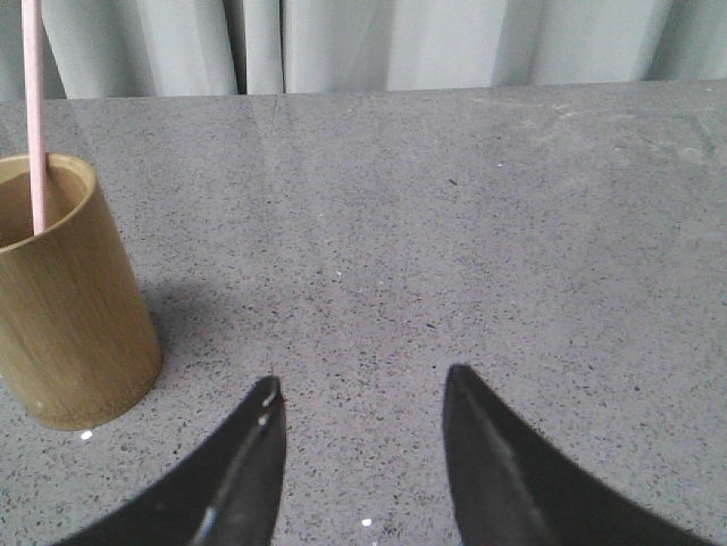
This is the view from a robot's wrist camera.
Of pixel <661, 173> and pixel <317, 98>, the one with the larger depth is pixel <317, 98>.
The distance separating pixel <661, 173> and pixel <24, 170> is roughly 19.3 inches.
Seen from the camera, pixel <721, 394> lies at a depth of 12.8 inches.
